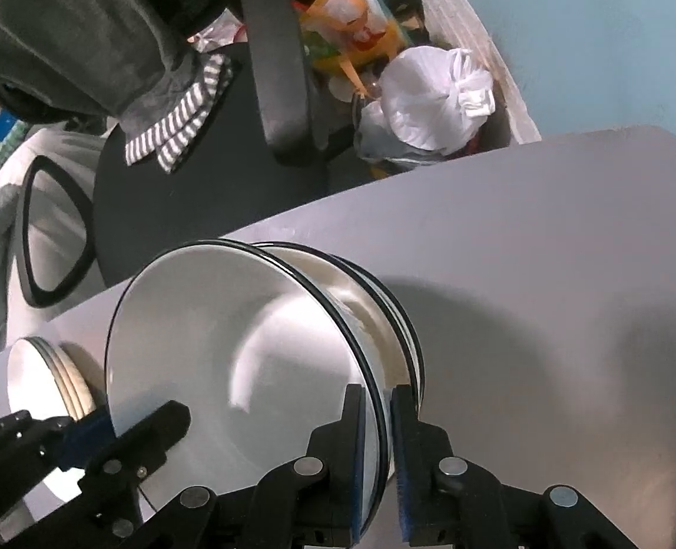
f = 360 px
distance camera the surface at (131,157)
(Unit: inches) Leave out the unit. 21.1
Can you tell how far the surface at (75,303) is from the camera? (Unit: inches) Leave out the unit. 32.7
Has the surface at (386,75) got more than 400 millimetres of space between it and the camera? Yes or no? yes
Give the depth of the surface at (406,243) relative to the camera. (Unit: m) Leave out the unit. 0.193
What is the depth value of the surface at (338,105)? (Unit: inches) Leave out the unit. 28.6
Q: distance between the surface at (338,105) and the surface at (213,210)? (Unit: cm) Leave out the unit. 40.1
